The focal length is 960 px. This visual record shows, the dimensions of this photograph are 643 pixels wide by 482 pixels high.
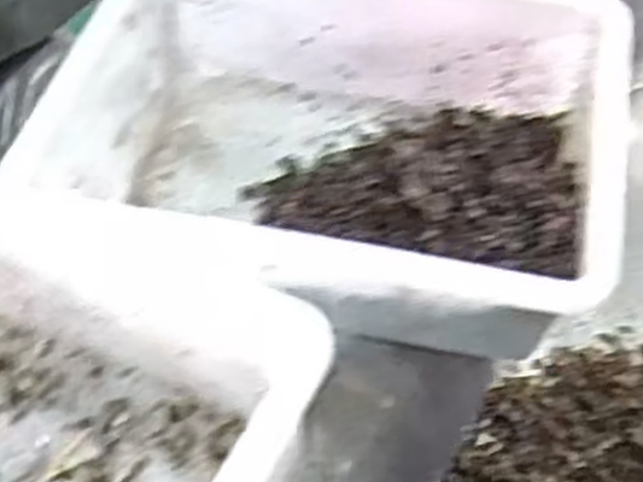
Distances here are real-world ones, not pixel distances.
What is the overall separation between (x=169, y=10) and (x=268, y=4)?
7.7 cm

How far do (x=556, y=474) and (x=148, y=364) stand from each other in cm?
33.2

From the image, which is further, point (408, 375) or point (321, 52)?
point (321, 52)

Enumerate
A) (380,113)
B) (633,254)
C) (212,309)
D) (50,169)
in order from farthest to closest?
1. (633,254)
2. (380,113)
3. (50,169)
4. (212,309)

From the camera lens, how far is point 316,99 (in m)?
0.764

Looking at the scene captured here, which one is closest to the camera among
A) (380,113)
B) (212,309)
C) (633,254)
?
(212,309)

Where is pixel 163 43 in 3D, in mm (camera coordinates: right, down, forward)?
(-123, -154, 755)

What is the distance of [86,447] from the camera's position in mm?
595

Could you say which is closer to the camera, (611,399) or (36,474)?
(36,474)

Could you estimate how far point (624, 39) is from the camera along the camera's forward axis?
0.643m

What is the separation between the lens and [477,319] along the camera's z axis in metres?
0.573

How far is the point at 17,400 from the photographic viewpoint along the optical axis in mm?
625

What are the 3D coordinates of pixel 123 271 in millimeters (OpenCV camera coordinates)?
(-117, 18, 574)

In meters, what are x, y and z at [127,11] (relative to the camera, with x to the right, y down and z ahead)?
(-0.139, -0.165, 0.693)

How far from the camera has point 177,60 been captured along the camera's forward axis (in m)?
0.772

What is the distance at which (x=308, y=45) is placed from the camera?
759 millimetres

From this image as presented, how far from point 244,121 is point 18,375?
256 mm

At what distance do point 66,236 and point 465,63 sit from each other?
0.330 meters

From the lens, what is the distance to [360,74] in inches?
29.95

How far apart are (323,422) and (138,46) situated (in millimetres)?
308

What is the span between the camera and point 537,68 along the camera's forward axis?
70.9 centimetres

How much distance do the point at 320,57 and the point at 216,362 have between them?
11.61 inches
